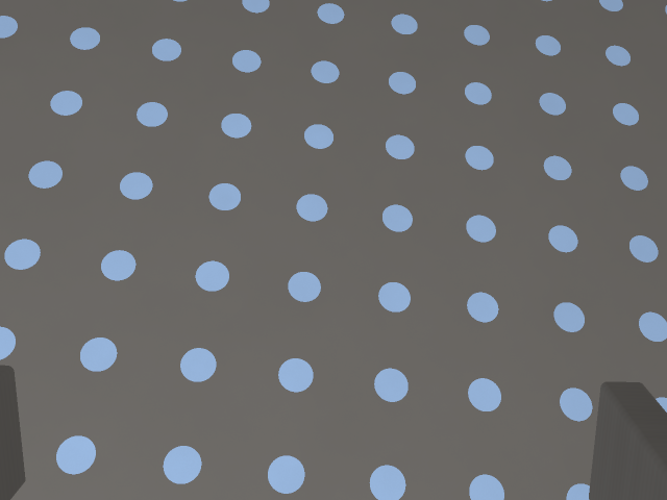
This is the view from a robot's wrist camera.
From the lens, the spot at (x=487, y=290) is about 19in away.
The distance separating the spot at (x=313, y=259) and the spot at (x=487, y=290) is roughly 5in.
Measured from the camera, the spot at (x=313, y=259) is 19in away.
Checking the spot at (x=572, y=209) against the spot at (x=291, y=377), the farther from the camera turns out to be the spot at (x=572, y=209).
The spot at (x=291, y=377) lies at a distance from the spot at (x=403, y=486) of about 4in.
